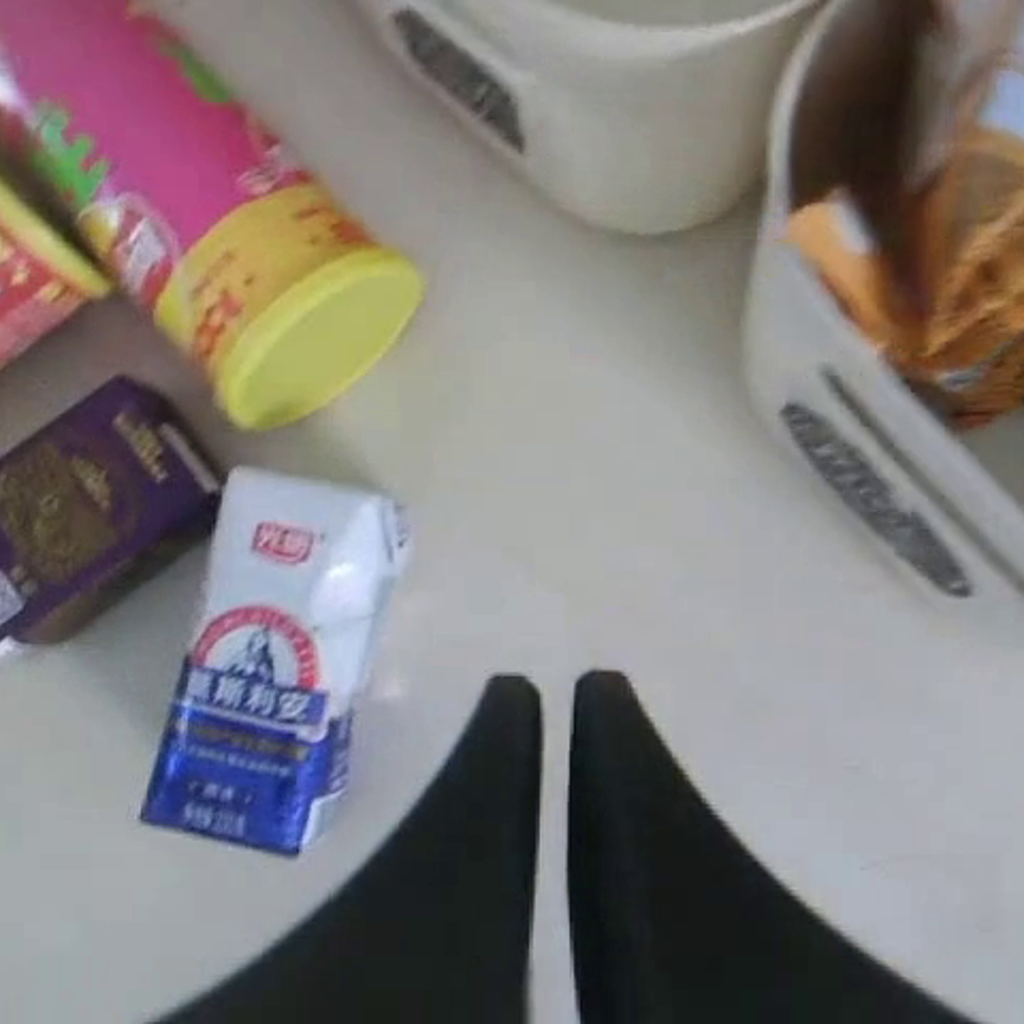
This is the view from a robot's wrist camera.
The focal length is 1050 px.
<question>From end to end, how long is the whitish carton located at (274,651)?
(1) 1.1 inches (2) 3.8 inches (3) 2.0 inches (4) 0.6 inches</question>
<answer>2</answer>
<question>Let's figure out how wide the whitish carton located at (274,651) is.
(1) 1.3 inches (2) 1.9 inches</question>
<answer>2</answer>
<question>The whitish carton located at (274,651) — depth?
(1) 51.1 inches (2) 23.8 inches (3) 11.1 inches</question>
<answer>3</answer>
